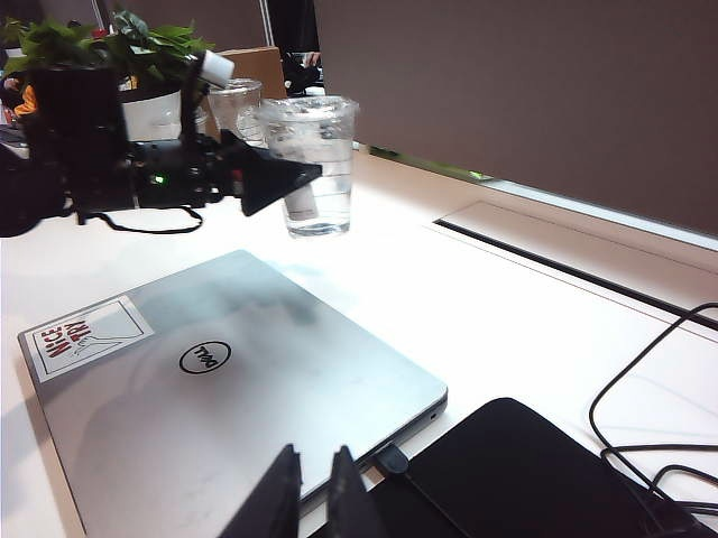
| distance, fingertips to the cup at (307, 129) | 36.2 cm |
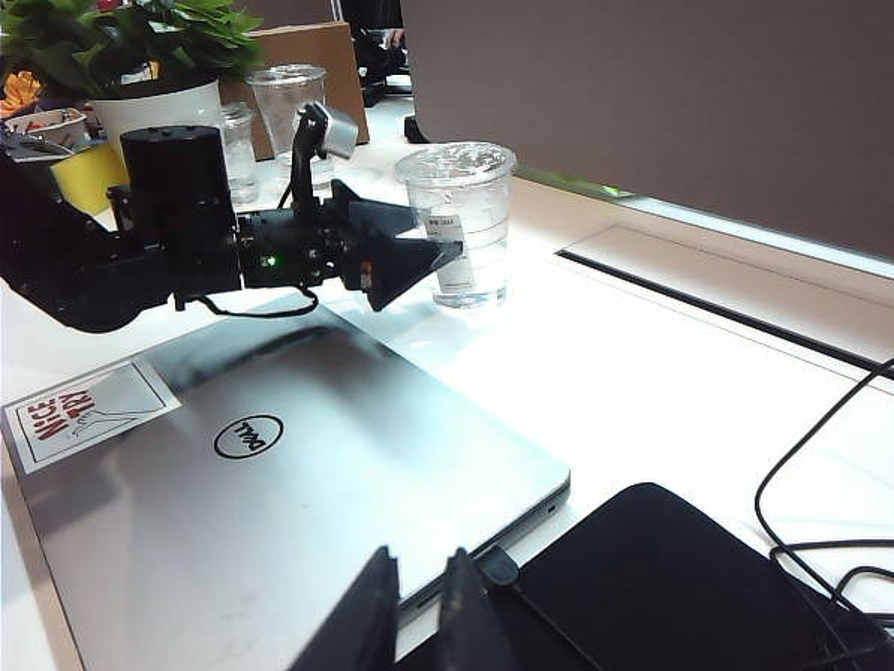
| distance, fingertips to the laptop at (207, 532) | 29.3 cm |
